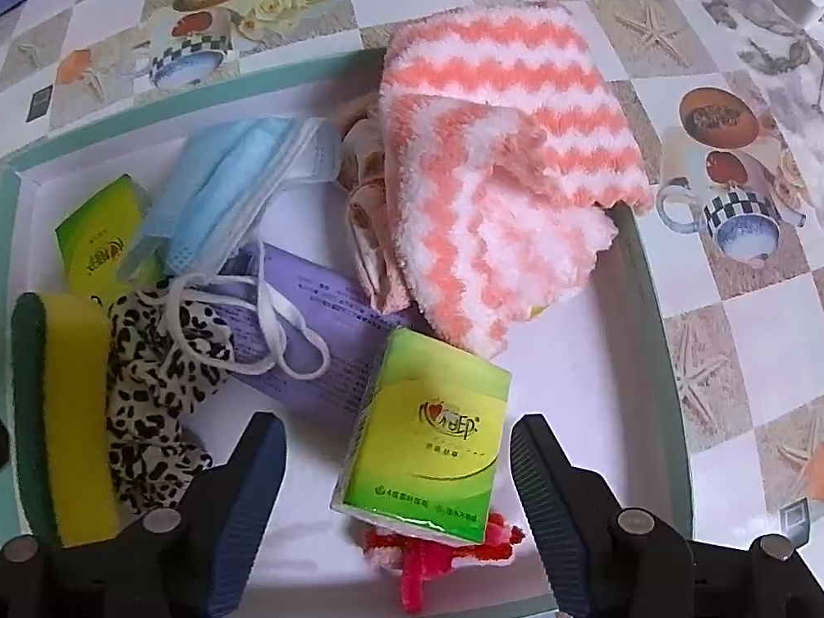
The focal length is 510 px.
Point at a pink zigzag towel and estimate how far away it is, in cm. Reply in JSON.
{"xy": [509, 143], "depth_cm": 12.7}
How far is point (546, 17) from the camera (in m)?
0.162
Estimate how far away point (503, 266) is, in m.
0.170
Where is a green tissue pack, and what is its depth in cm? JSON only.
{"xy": [423, 458], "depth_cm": 14.4}
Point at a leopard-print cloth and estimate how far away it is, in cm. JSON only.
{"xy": [153, 380], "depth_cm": 15.9}
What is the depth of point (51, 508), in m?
0.132
